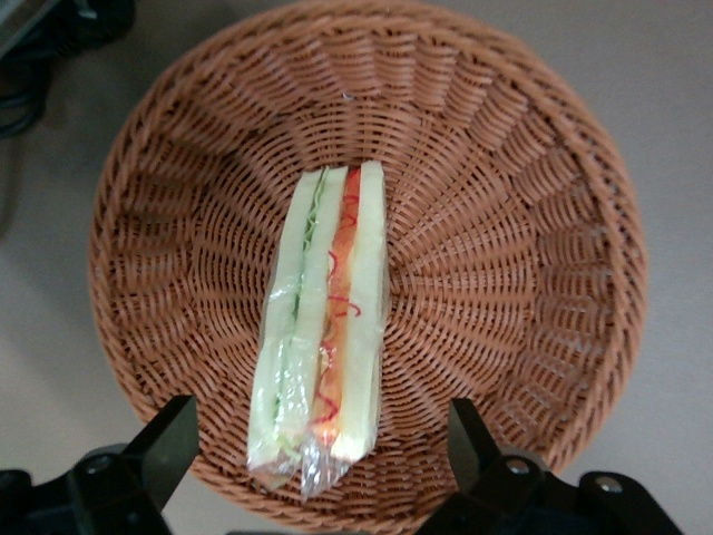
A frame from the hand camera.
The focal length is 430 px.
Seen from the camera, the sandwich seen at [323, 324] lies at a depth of 0.18m.
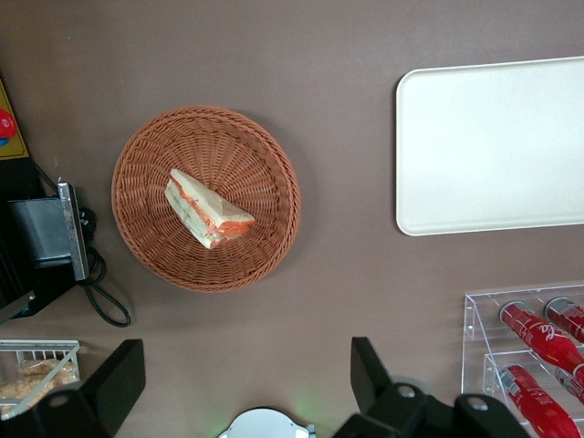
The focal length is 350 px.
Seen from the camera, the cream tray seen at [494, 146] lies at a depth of 0.57m.
